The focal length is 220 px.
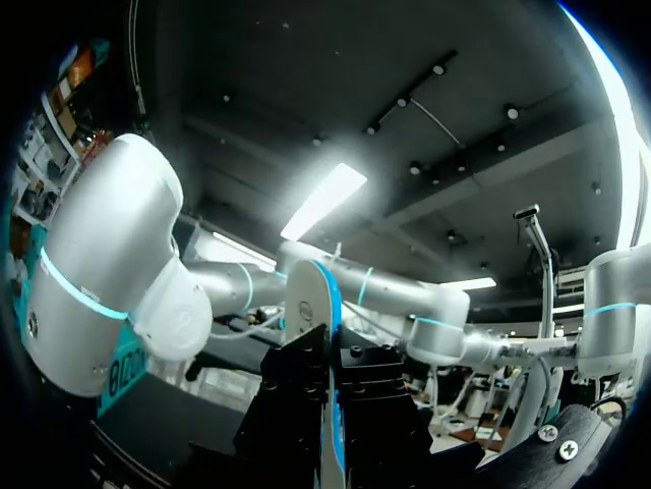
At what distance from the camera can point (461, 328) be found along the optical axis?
41.9 centimetres

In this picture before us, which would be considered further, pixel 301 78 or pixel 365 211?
pixel 365 211

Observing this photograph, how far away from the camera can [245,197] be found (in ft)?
11.18

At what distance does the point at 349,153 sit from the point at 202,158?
229.4cm

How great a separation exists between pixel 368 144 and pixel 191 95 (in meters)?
2.22

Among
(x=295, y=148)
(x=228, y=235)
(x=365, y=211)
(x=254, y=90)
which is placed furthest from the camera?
(x=228, y=235)

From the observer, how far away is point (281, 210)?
11.396ft

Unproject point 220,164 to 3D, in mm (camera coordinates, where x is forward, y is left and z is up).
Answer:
(2764, 1689, 1298)

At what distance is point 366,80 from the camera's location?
1342 mm

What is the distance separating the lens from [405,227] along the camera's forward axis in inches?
115.32

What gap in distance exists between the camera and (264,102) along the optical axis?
1744 mm

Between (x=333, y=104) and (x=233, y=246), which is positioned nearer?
(x=333, y=104)

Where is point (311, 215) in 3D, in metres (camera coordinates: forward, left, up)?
(2.693, 0.251, 0.440)

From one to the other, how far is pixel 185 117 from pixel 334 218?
2719 millimetres

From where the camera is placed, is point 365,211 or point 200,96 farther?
point 365,211

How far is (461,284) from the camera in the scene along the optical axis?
3.31 metres

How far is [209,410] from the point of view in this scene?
451mm

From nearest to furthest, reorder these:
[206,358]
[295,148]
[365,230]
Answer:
[206,358] < [295,148] < [365,230]

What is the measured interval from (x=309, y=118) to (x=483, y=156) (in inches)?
66.83

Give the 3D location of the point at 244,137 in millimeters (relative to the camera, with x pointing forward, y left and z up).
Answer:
(2232, 1071, 1392)

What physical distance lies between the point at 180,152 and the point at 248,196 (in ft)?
4.68

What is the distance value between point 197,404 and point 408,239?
308.5 centimetres

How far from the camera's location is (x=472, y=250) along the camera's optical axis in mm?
2878
